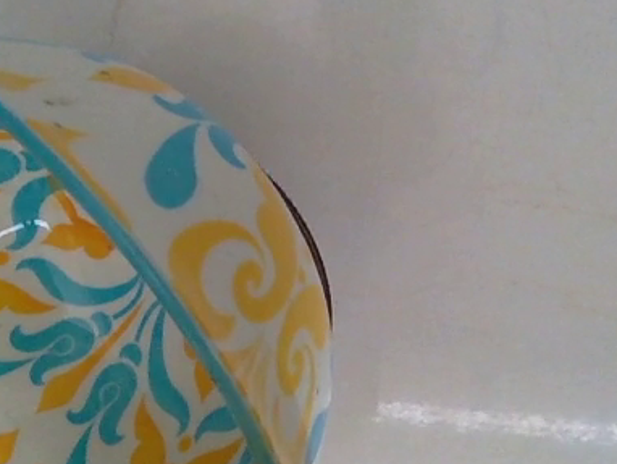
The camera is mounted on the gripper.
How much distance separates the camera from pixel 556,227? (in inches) It's roughly 8.3 in from the lens.
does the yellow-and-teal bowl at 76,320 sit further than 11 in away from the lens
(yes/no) No.
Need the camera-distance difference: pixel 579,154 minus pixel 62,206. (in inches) Roughly 2.2 in farther from the camera.
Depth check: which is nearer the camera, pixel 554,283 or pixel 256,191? pixel 256,191
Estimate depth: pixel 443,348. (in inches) Its depth is about 8.9 in.
